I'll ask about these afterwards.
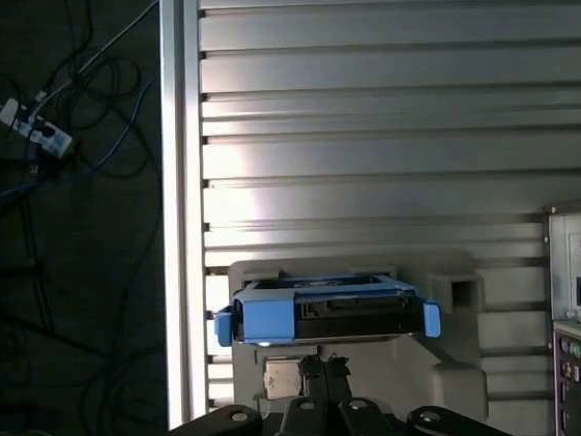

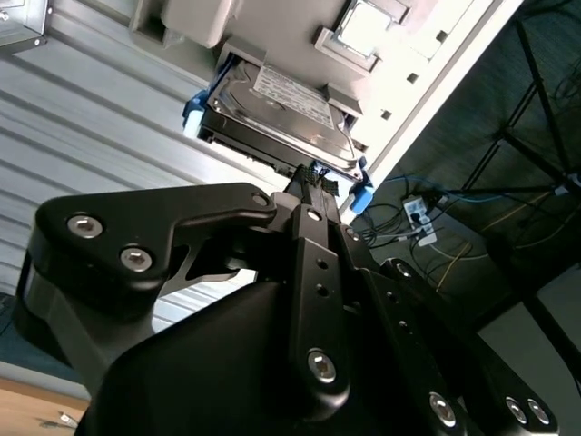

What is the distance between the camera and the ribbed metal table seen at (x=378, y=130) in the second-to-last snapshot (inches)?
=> Maybe 14.6 inches.
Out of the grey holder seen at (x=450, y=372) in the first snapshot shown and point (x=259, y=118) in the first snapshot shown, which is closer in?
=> The closer one is the grey holder seen at (x=450, y=372) in the first snapshot shown.
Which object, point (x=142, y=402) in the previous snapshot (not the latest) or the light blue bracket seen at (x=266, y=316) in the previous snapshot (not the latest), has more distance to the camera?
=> Point (x=142, y=402) in the previous snapshot (not the latest) is further.
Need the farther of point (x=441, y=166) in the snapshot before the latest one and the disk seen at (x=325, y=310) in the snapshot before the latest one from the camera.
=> Point (x=441, y=166) in the snapshot before the latest one, it's more distant.
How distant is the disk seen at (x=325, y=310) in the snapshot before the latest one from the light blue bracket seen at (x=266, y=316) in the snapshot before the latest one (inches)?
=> Just about 1.2 inches.
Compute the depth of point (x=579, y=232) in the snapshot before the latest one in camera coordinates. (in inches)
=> 13.2 inches.
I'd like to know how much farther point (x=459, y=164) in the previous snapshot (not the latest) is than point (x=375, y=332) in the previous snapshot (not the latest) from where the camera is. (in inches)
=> by 6.2 inches
